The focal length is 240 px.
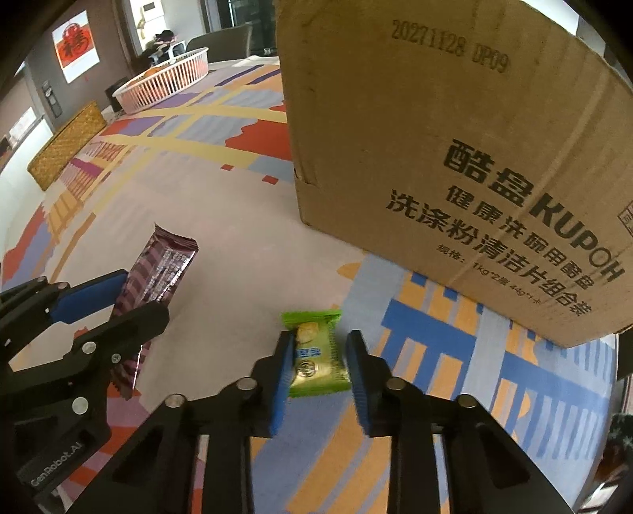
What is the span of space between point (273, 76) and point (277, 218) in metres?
0.356

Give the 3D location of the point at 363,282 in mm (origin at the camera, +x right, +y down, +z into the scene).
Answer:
(26, 6, 143)

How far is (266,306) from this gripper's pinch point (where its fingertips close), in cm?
3.7

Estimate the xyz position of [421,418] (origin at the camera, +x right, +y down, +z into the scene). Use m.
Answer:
(0.030, 0.043, 0.058)

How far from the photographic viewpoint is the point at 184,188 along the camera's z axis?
190 mm

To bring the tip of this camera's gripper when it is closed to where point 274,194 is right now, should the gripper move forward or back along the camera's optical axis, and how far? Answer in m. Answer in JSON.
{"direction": "forward", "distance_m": 0.049}

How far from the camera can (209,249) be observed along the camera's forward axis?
15.7cm

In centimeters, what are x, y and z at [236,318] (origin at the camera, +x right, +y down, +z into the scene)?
(-4.9, 2.7, 13.5)

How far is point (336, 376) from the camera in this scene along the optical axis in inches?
4.26

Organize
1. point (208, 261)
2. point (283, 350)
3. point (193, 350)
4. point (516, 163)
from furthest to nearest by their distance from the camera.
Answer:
point (208, 261), point (193, 350), point (283, 350), point (516, 163)

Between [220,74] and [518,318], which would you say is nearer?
[518,318]

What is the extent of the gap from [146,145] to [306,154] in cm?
30.6

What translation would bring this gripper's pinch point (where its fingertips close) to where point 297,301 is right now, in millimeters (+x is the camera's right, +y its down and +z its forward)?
(-14, -20, 10)

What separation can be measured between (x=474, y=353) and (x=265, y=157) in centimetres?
22.5

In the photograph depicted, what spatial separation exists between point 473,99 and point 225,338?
0.511 ft

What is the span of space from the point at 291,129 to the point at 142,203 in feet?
0.611

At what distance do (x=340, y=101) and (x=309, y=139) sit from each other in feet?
0.083

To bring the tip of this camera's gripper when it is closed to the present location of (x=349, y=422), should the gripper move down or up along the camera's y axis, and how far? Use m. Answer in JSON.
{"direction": "down", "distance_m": 0.041}

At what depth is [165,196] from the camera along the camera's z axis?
0.187 metres

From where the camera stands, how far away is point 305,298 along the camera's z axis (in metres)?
0.140

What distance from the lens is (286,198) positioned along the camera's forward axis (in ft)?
0.576

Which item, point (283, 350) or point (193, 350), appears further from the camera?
point (193, 350)

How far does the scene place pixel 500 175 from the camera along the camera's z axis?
0.199 ft

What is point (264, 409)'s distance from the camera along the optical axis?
0.067 m

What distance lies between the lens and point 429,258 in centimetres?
12.2

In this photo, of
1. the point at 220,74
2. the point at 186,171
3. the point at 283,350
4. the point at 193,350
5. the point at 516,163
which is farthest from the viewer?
the point at 220,74

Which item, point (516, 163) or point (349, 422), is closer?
point (516, 163)
